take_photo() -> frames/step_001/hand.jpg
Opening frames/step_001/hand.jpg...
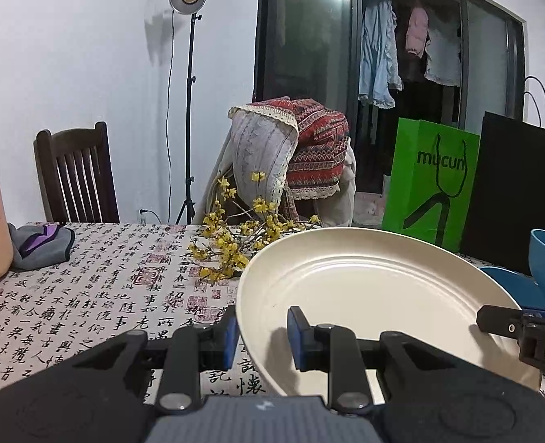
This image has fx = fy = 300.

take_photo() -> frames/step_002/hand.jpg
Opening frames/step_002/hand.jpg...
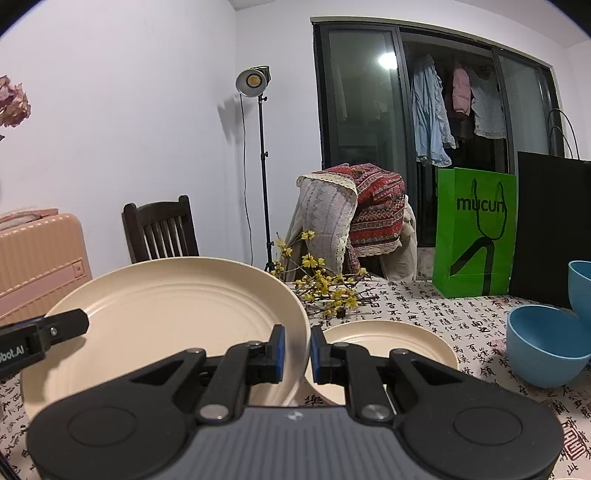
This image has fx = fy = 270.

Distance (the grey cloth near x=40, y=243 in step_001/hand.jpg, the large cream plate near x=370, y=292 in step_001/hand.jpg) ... 59.3 cm
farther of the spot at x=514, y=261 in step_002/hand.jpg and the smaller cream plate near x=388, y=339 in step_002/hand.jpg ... The spot at x=514, y=261 in step_002/hand.jpg
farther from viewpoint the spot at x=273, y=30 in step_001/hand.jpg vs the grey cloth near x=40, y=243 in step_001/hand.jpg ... The spot at x=273, y=30 in step_001/hand.jpg
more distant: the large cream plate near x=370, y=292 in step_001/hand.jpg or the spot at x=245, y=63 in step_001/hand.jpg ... The spot at x=245, y=63 in step_001/hand.jpg
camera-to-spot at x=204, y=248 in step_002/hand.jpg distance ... 139.4 cm
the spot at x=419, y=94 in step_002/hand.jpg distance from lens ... 211.6 cm
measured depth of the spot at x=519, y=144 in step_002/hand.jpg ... 160.0 cm
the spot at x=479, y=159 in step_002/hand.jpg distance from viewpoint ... 246.1 cm
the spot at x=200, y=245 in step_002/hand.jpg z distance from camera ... 134.7 cm
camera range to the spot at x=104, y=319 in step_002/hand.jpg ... 16.4 cm
